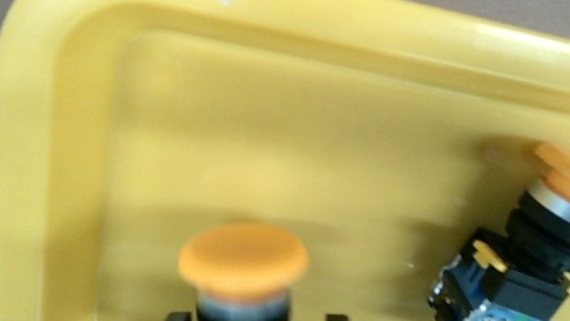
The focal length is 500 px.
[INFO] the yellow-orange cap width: 4 cm
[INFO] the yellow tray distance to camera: 12 cm
